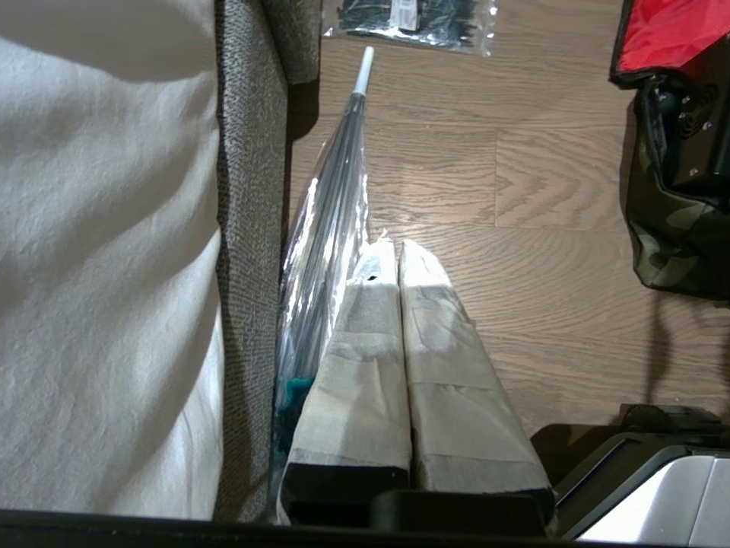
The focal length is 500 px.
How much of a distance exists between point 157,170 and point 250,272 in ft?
0.564

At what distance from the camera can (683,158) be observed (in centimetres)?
54.7

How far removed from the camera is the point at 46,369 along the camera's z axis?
5.68 inches

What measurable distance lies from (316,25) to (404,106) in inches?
8.63

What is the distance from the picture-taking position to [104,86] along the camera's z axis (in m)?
0.174

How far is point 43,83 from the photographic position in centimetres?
14.2

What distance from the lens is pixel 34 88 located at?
0.453 feet

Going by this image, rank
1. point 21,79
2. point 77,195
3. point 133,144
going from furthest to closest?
point 133,144, point 77,195, point 21,79

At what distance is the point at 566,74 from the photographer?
66.5 cm

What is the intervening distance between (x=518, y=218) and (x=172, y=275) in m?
0.505

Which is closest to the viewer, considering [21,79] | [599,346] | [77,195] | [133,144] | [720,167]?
[21,79]

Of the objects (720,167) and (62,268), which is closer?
(62,268)

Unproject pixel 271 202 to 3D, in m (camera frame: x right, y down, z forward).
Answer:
(-0.089, -0.066, 0.455)

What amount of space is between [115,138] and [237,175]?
160mm

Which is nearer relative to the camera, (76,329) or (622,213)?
(76,329)

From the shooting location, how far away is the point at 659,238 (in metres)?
0.613

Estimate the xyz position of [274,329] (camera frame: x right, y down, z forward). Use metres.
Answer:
(-0.093, 0.055, 0.491)

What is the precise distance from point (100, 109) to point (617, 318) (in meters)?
0.627

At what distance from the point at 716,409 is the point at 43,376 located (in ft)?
2.387

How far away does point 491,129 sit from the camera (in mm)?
656

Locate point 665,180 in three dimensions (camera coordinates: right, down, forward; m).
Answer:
(0.341, -0.107, 0.571)

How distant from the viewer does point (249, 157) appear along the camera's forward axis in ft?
1.181

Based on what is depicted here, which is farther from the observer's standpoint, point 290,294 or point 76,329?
point 290,294
